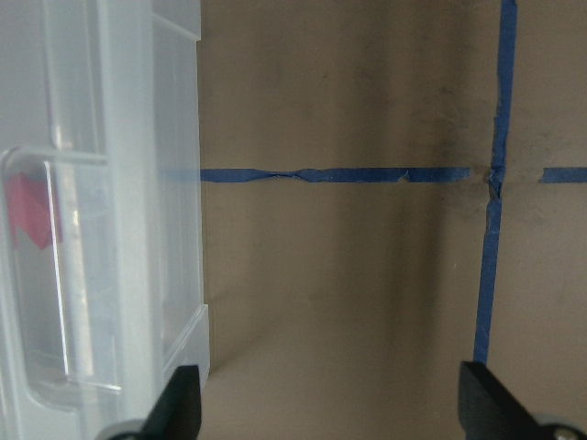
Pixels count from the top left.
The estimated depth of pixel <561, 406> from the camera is 31 cm.
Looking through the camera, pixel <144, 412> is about 25 cm away.
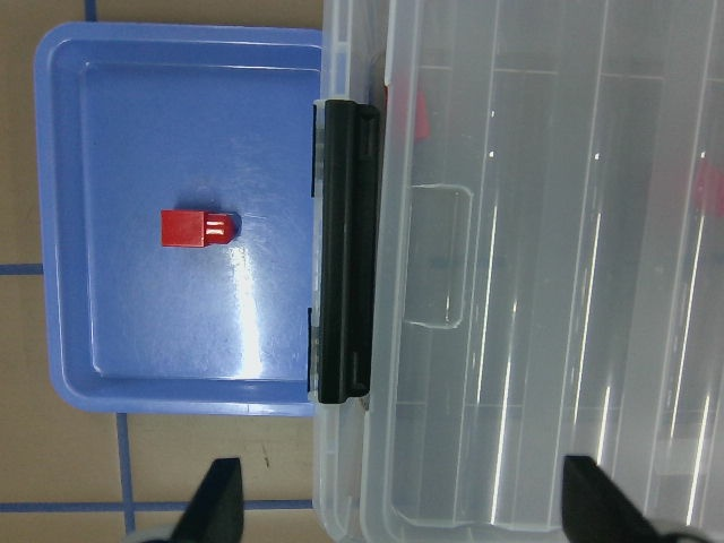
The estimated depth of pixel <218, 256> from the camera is 47 cm.
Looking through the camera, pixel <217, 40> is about 42 cm away.
